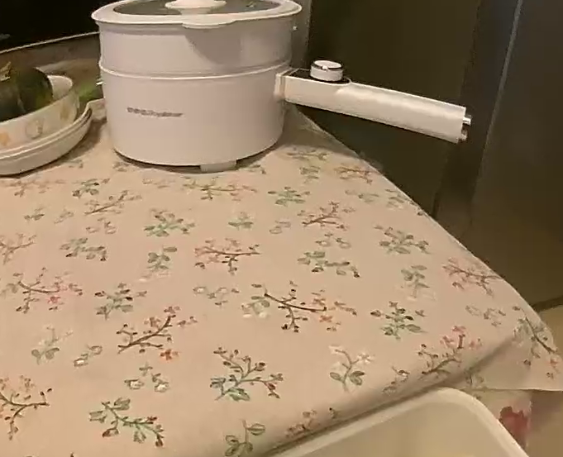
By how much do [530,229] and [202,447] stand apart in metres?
0.604

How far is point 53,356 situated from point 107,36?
1.130 feet

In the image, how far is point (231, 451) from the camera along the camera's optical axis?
0.937 ft

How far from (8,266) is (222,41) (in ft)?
0.958

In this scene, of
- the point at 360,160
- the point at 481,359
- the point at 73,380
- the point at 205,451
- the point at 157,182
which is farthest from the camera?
the point at 360,160

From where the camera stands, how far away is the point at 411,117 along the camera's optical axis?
0.518 meters

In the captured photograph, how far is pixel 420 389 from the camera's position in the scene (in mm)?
356

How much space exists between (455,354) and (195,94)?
35.1 cm

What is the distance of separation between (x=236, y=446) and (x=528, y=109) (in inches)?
20.46

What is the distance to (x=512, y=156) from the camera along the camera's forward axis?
23.70 inches

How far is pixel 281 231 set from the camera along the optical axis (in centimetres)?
47.0

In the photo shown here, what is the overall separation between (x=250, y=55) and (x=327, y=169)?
0.526 feet

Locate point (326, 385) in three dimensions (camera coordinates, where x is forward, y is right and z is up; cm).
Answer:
(31.9, 3.0, -10.2)

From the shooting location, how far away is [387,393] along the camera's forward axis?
0.332m

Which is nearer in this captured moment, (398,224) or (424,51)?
(398,224)

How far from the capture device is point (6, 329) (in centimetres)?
35.3

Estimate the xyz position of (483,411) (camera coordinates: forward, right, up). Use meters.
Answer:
(0.363, 0.161, -0.141)

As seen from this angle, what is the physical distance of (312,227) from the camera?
0.479 meters

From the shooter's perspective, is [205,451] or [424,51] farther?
[424,51]

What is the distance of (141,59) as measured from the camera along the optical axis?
48.7 cm

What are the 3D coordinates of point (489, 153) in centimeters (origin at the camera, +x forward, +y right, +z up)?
(58.9, 25.2, 10.1)

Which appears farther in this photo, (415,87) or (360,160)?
(415,87)

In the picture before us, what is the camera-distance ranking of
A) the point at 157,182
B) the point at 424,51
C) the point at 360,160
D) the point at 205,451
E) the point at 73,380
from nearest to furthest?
the point at 205,451, the point at 73,380, the point at 157,182, the point at 360,160, the point at 424,51
